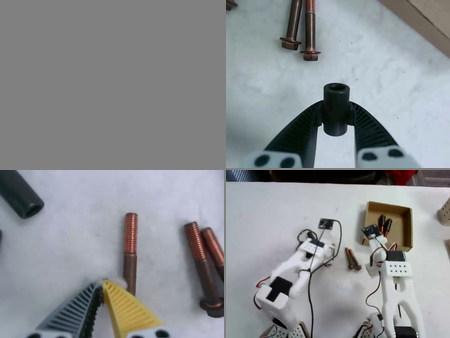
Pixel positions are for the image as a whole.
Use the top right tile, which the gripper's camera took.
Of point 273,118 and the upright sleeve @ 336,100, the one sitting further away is point 273,118.
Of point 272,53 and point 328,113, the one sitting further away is point 272,53.
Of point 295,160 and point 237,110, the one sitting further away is point 237,110.
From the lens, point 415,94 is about 188 millimeters away.
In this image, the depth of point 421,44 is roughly 174 millimeters.
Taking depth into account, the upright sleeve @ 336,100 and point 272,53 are 96 millimeters apart.
